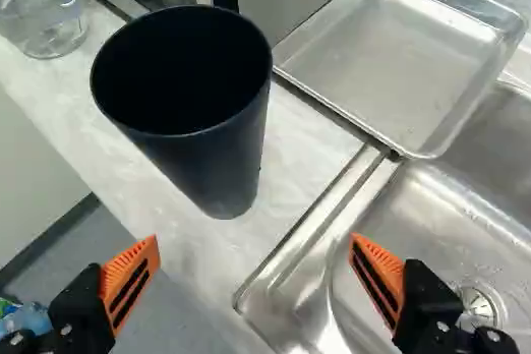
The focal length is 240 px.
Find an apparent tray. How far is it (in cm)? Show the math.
Pixel: (404, 52)
Opposite edges: (333, 1), (481, 98)
Apparent size = √((481 - 333)² + (98 - 1)²) = 177 px
Actual size ≈ 23.0 cm
Depth = focal length × actual size / apparent size = 240 × 23.0 / 177 = 31.2 cm
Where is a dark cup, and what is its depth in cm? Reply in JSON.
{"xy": [180, 80], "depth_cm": 16.8}
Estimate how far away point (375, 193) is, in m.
0.25
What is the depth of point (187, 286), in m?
0.23
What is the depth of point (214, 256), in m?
0.24
